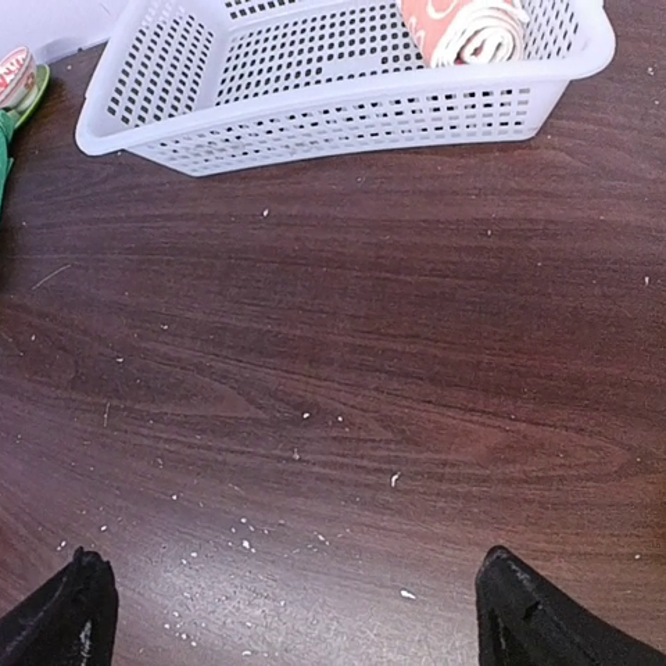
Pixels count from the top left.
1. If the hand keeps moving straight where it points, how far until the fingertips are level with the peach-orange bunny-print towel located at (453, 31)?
25.8 centimetres
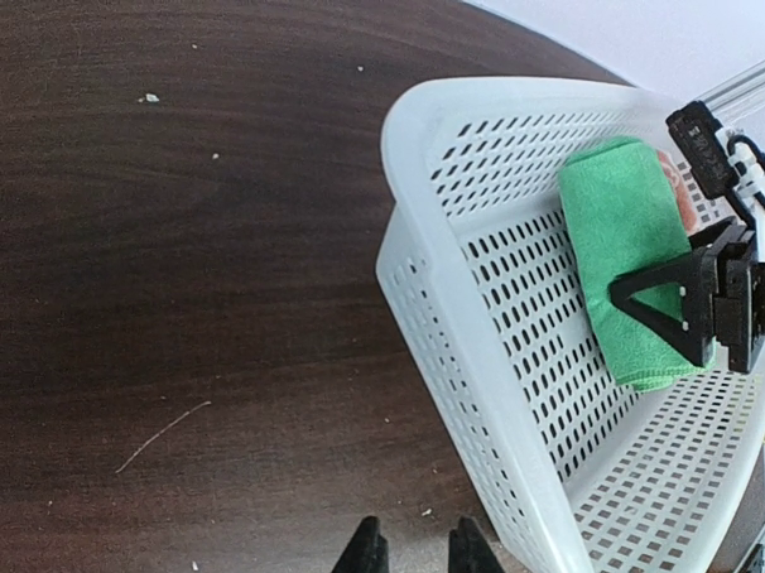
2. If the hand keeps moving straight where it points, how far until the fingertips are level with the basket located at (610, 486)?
11.5 centimetres
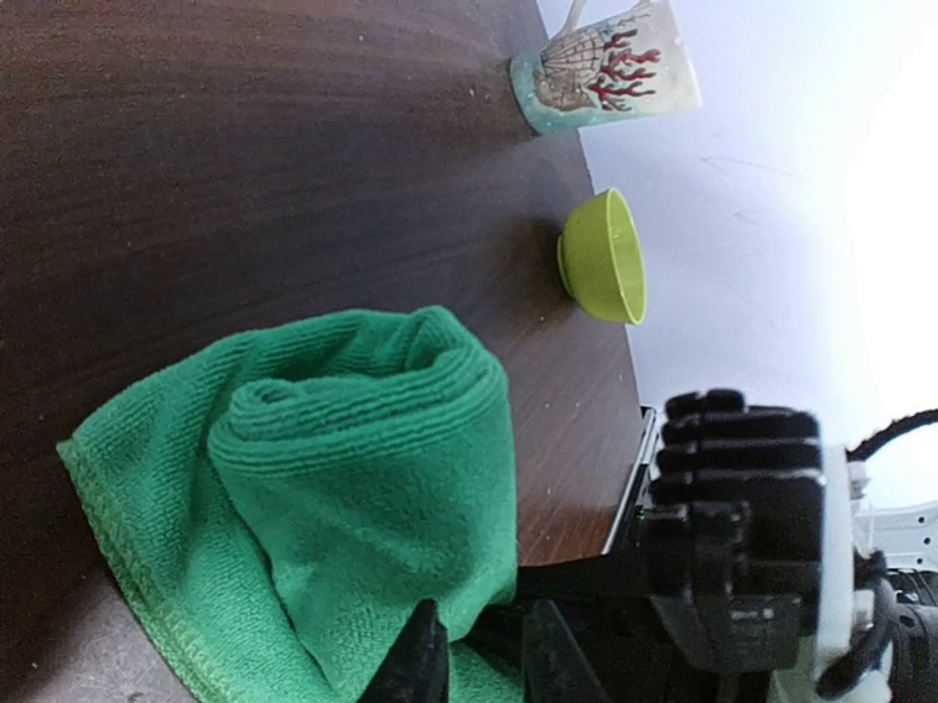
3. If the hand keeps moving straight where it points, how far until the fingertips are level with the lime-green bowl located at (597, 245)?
28.5 centimetres
